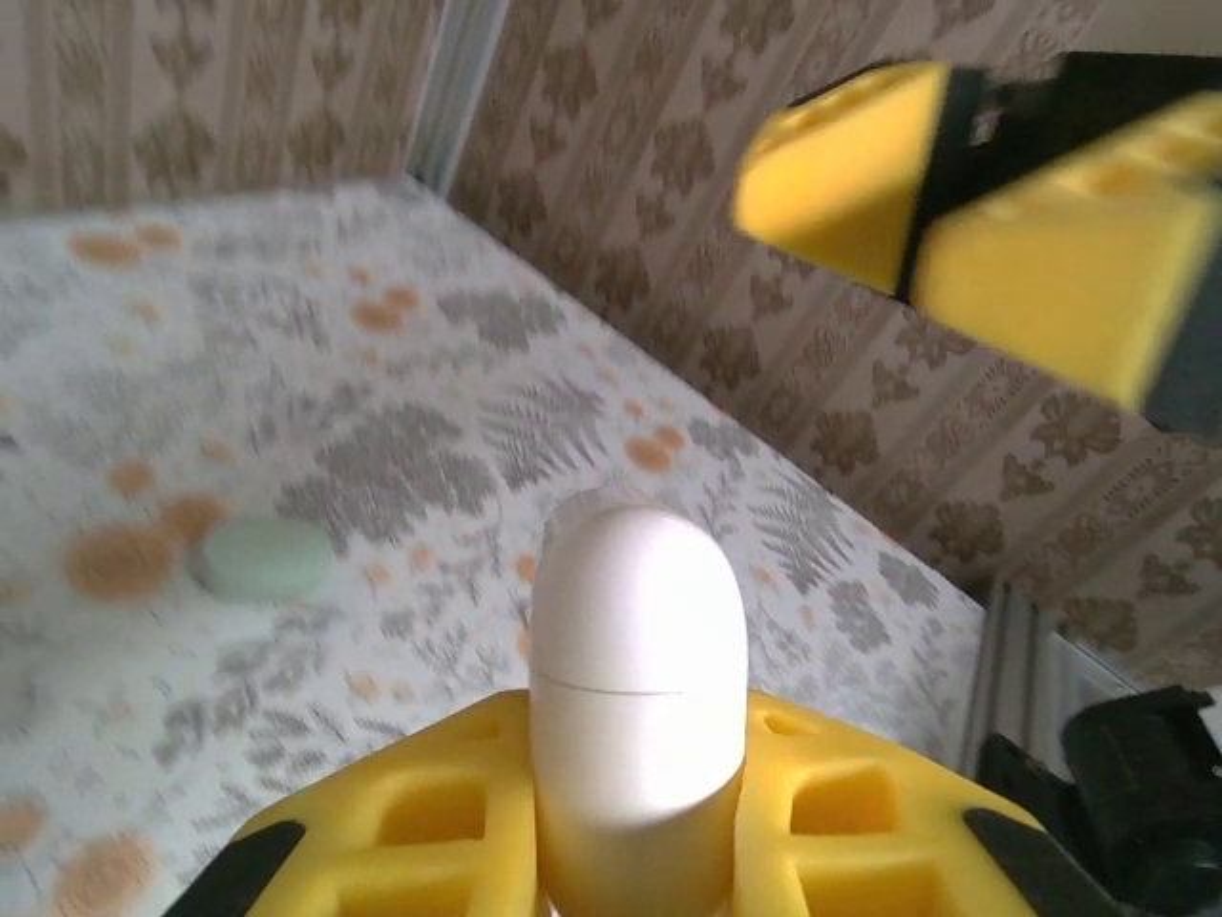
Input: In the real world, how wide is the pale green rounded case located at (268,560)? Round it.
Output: approximately 0.04m
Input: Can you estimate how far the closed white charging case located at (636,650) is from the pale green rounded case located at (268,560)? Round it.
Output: approximately 0.34m
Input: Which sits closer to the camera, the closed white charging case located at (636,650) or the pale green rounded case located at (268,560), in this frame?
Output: the closed white charging case
